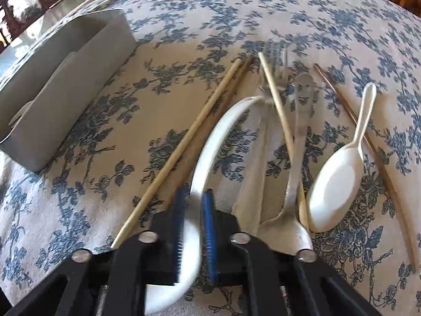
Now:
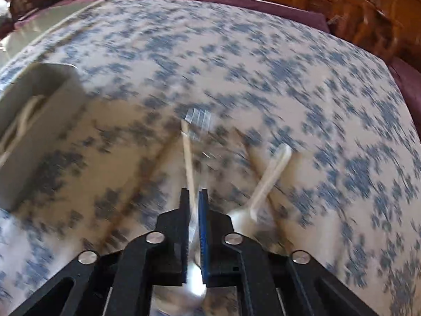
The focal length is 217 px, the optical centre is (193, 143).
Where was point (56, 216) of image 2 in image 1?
[98, 172]
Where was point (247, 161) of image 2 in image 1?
[336, 98]
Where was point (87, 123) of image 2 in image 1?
[139, 65]
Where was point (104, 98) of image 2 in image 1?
[158, 42]
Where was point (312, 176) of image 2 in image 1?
[401, 119]
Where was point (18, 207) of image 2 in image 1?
[48, 167]
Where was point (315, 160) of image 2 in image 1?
[399, 104]
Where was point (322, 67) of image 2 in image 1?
[379, 20]
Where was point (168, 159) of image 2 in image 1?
[244, 93]
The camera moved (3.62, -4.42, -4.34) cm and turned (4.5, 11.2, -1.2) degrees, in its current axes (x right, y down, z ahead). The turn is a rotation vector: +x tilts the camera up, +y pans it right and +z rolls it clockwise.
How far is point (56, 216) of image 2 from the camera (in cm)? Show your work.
In image 1: (98, 172)
Lens distortion: too large to triangulate
Estimated depth ~ 18.5 cm
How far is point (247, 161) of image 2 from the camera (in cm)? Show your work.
In image 1: (336, 98)
Lens distortion: too large to triangulate
Estimated depth ~ 22.8 cm
